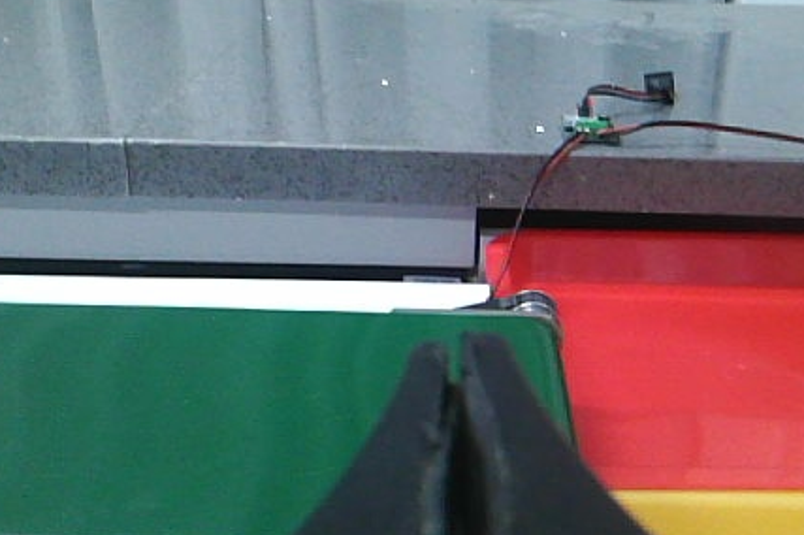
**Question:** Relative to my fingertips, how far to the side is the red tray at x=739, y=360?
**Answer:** Right by 6.2 inches

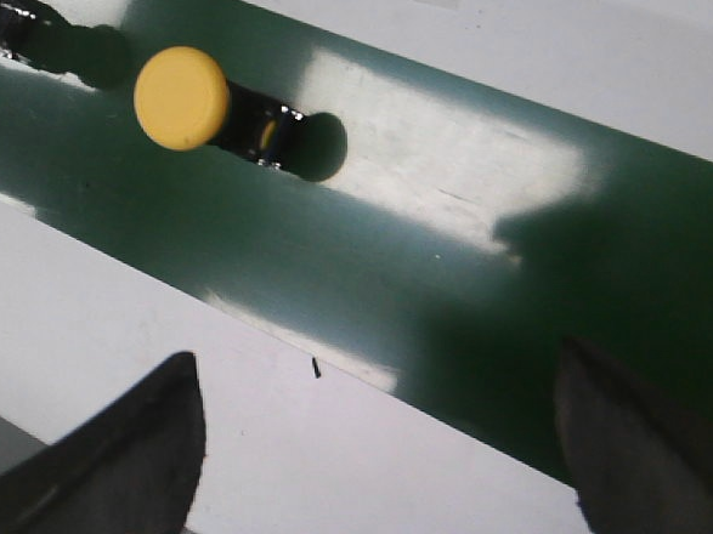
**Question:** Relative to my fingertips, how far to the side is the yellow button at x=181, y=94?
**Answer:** Left by 2.8 inches

